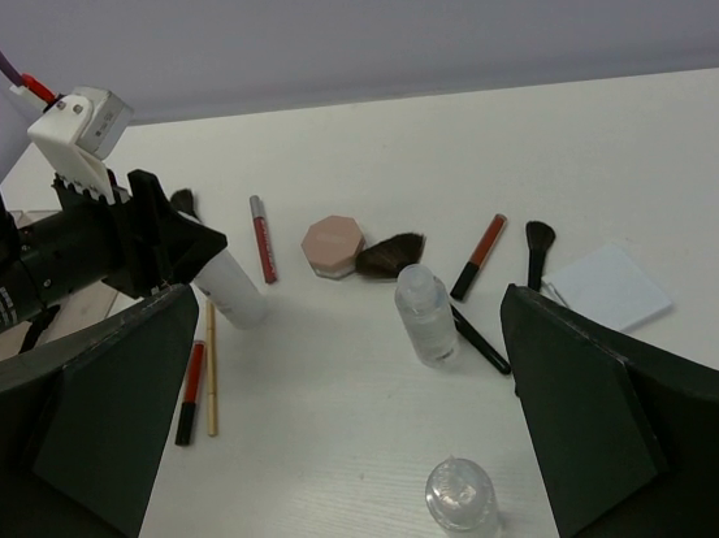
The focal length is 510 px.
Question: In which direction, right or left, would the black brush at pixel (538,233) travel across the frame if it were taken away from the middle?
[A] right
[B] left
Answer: [A] right

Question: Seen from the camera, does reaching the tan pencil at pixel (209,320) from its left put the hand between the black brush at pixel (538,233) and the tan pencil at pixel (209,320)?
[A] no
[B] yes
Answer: [A] no

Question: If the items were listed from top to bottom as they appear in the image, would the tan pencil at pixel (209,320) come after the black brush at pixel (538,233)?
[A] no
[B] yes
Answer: [B] yes

